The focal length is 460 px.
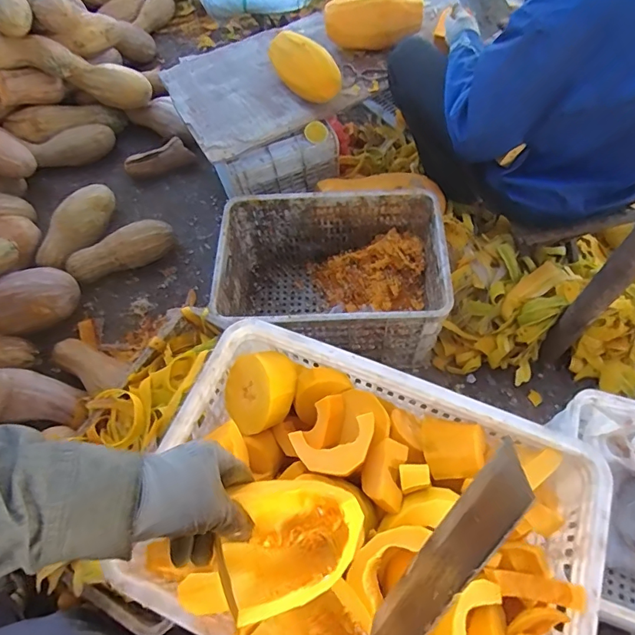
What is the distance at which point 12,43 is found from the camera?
151.9cm

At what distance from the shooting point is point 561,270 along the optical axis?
3.828 ft

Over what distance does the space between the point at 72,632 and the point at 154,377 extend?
42.9cm

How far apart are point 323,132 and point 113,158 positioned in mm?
986

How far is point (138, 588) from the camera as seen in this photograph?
0.515m

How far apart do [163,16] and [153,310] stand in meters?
1.476

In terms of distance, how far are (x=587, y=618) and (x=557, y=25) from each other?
842mm

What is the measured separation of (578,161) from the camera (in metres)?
0.908

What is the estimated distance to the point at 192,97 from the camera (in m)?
1.287

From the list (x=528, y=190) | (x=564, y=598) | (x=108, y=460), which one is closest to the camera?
(x=108, y=460)

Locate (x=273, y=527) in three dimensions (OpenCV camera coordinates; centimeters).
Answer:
(-4.1, 19.6, 43.2)

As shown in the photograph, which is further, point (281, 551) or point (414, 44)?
point (414, 44)

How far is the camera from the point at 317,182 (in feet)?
4.293

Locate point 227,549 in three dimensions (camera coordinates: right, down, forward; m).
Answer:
(-0.079, 0.203, 0.406)

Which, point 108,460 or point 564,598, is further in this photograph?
point 564,598

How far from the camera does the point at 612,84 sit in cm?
77.9

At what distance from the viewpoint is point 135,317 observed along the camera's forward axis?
4.691 feet

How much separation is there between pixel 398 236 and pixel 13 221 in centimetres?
118.6

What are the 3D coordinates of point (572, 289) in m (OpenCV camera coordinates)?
(0.602, -0.066, 1.090)

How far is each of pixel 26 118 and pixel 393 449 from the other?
180.3 cm

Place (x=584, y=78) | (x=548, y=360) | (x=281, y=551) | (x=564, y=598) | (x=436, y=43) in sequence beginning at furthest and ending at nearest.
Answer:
1. (x=436, y=43)
2. (x=548, y=360)
3. (x=584, y=78)
4. (x=564, y=598)
5. (x=281, y=551)

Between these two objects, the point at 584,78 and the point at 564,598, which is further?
the point at 584,78

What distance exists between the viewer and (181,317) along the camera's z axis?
3.410 ft
